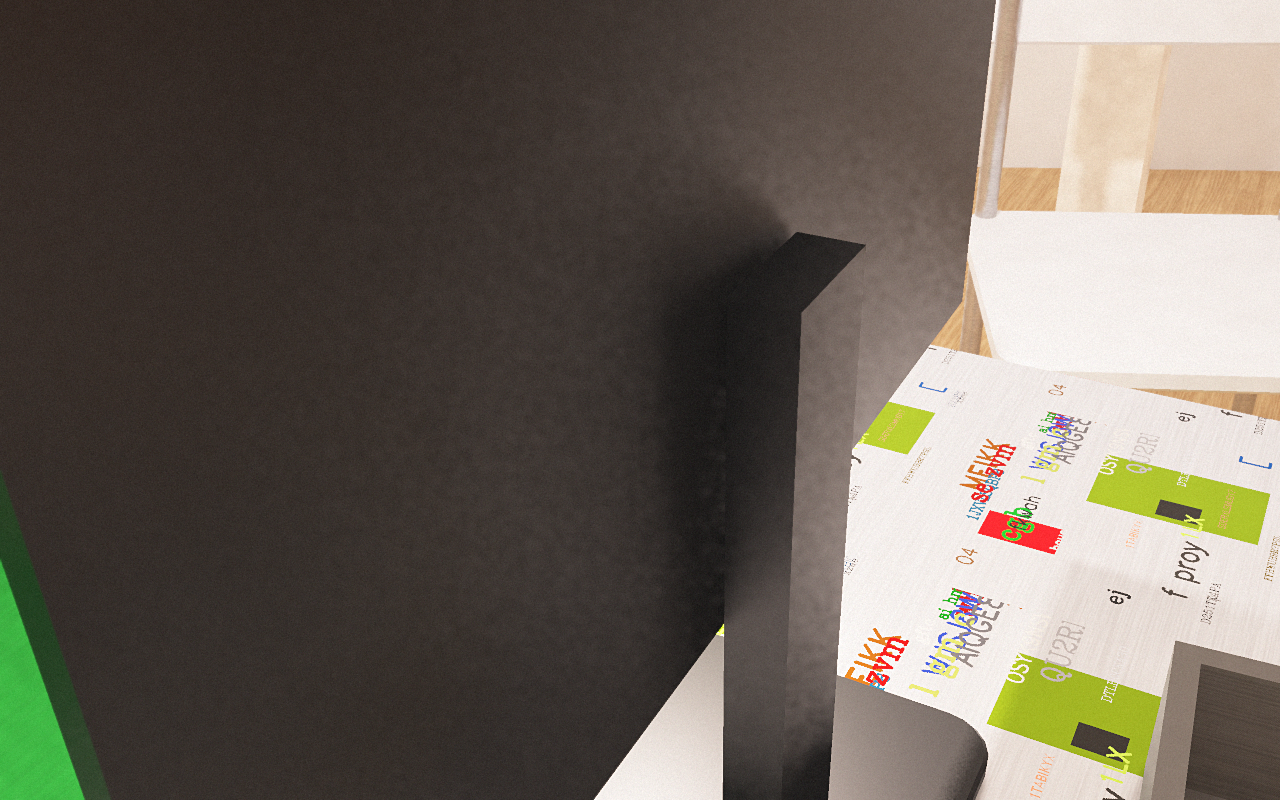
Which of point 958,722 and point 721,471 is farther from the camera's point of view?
point 958,722

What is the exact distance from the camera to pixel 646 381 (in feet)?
1.22

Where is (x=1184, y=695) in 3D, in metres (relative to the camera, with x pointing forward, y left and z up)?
(0.538, -0.224, -0.122)

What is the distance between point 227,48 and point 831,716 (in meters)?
0.41

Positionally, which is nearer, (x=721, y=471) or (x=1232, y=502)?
(x=721, y=471)

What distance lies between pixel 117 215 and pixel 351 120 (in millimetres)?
54

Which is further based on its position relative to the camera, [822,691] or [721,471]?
[822,691]

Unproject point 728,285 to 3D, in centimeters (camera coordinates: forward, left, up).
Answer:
(40.9, -2.8, 3.6)

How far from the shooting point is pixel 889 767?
594mm

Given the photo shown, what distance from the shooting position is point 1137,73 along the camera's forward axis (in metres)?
2.27

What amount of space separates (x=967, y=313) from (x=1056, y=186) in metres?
1.36

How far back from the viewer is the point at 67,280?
191mm

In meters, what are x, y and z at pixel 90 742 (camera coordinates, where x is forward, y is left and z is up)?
(0.216, 0.091, -0.057)

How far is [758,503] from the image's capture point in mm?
439

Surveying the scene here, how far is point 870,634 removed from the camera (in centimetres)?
68.7

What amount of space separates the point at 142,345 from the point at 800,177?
0.28 metres

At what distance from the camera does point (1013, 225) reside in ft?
5.50

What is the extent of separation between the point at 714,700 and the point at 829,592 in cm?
16.0

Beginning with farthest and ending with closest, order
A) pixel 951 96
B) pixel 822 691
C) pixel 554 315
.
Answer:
pixel 951 96, pixel 822 691, pixel 554 315

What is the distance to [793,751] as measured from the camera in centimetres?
50.4

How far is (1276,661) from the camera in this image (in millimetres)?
661

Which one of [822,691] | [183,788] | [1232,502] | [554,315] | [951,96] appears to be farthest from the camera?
[1232,502]
